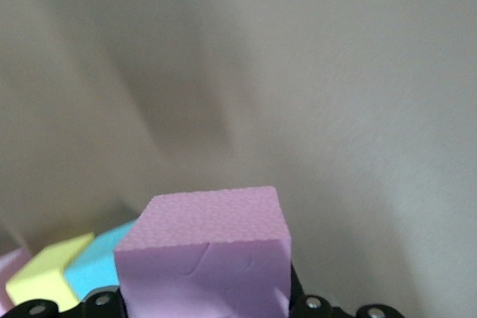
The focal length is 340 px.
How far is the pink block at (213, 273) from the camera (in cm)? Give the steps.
Real size ~ 5.7 cm
Edges: (118, 273), (289, 273)
Size in pixels = 289 - 118 = 171 px
Depth = focal length * real size / size in pixels = 340 * 5.7 / 171 = 11.3 cm
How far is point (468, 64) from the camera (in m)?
0.256
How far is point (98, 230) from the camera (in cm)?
34.1
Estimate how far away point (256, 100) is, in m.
0.282
